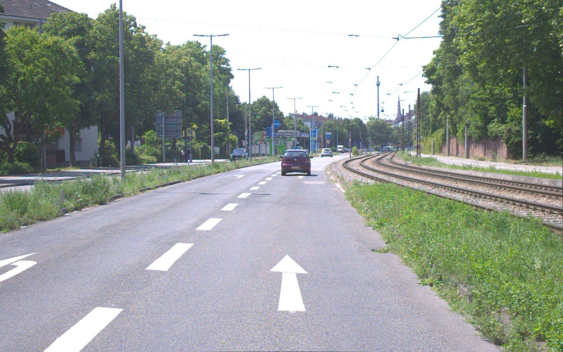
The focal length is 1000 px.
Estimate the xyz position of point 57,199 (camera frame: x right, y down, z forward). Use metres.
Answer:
(-5.24, 0.65, 23.74)

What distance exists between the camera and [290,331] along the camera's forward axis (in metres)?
8.48

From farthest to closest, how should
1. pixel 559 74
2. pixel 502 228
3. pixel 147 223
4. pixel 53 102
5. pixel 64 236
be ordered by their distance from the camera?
pixel 53 102 → pixel 559 74 → pixel 147 223 → pixel 64 236 → pixel 502 228

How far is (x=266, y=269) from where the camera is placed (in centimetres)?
1289

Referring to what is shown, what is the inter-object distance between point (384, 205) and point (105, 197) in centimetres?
754

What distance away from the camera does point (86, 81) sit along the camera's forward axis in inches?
2827

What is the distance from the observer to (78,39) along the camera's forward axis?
258ft

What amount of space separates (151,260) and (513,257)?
5190mm

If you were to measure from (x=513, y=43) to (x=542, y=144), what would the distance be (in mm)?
12268

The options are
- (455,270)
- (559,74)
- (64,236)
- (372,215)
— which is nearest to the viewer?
(455,270)

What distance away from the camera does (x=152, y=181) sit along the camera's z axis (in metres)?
34.2

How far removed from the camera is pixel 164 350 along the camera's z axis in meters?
7.63

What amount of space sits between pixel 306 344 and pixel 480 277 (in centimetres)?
284

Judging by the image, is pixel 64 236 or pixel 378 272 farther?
pixel 64 236

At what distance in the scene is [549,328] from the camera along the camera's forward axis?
7472 mm

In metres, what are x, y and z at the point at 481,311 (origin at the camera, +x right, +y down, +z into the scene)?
(1.74, 1.19, 8.68)

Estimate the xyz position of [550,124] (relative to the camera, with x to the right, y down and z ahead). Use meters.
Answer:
(18.55, -3.24, 68.92)

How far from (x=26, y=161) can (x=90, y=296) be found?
56.4 metres

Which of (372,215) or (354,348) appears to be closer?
(354,348)

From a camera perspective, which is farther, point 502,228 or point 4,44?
point 4,44

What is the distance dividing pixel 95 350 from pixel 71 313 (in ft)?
5.46

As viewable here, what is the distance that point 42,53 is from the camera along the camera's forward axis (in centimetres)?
6203

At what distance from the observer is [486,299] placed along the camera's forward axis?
356 inches
